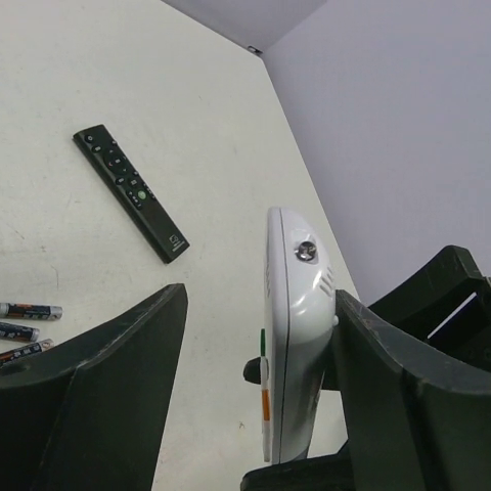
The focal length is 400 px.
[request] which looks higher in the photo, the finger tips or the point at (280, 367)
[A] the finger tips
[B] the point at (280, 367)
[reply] [A]
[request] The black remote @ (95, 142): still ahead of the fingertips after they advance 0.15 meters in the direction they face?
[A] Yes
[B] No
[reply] [A]
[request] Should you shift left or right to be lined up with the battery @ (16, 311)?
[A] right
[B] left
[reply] [B]
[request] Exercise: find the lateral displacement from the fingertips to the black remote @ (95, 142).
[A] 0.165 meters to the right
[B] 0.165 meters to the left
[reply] [B]
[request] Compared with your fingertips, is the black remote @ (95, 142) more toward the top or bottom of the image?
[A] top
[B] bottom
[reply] [A]
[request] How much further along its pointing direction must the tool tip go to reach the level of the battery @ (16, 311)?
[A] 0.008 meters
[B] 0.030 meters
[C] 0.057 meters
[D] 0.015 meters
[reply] [C]
